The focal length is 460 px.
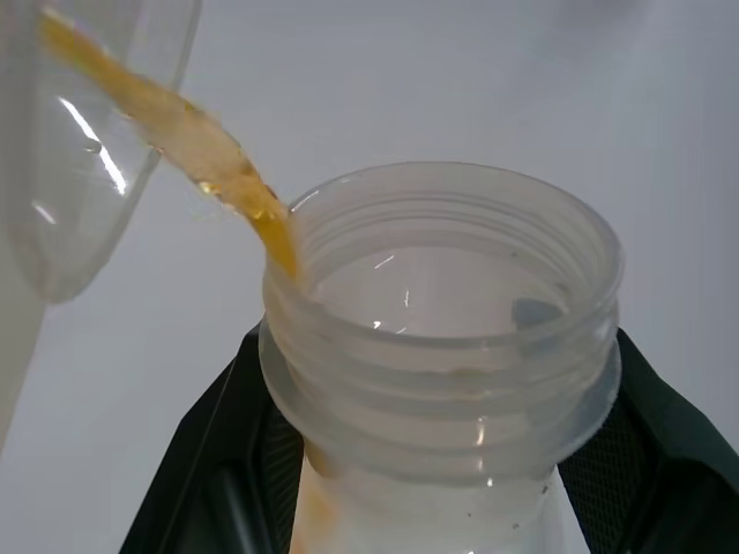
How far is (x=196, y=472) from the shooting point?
0.060m

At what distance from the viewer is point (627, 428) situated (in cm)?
6.4

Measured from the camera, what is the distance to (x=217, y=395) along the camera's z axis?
0.220ft

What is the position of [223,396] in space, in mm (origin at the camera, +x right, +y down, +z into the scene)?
(-20, 18, 67)

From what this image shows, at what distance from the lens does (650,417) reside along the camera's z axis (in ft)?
0.206

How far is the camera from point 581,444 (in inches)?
2.66

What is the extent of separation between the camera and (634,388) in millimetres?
67

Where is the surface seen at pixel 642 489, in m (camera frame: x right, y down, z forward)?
(0.039, 0.030, 0.062)

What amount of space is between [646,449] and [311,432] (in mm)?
46

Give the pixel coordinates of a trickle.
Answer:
[195, 151]

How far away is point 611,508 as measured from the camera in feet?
0.220

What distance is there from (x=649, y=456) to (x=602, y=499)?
0.042 feet

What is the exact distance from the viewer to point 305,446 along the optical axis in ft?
0.231
